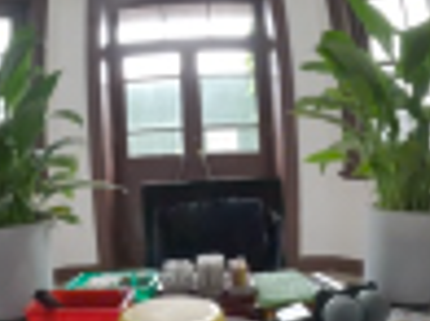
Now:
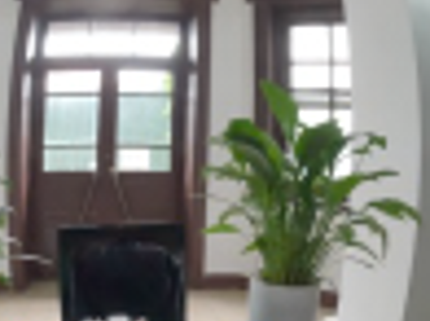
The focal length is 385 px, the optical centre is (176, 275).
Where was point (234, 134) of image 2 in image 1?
[327, 49]
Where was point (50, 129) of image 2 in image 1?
[132, 116]
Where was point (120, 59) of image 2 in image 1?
[197, 41]
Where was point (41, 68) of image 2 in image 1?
[116, 55]
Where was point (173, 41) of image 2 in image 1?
[248, 20]
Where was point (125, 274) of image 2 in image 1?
[216, 230]
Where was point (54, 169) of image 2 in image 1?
[140, 155]
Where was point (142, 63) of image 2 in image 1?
[220, 44]
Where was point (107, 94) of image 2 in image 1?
[187, 77]
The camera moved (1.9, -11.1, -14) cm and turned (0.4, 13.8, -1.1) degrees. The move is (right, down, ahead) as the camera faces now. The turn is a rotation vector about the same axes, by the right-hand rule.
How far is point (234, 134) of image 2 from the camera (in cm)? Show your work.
In image 1: (327, 49)
Lens distortion: too large to triangulate
Depth by eye ≈ 75.4 cm
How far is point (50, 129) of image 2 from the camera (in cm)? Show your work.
In image 1: (132, 116)
Lens distortion: too large to triangulate
Depth by eye ≈ 342.5 cm
